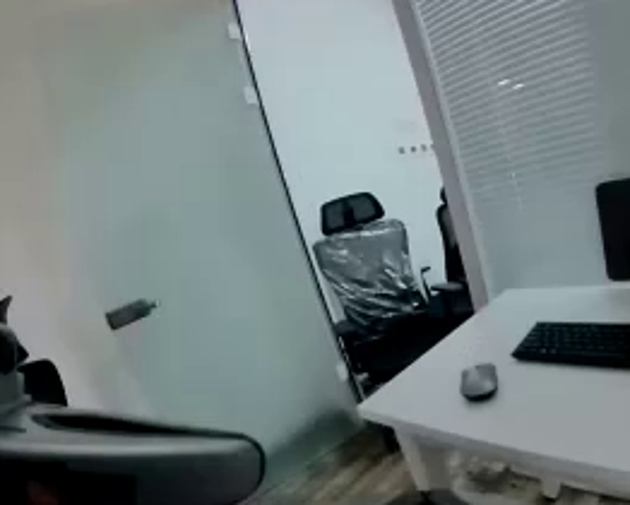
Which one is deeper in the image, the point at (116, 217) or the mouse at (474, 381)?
point at (116, 217)
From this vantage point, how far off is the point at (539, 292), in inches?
32.0
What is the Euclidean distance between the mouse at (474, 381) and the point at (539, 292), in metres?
0.463
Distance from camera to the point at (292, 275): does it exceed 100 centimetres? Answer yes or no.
Yes.
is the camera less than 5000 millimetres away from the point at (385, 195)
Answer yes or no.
Yes.
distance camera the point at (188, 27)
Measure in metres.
1.665
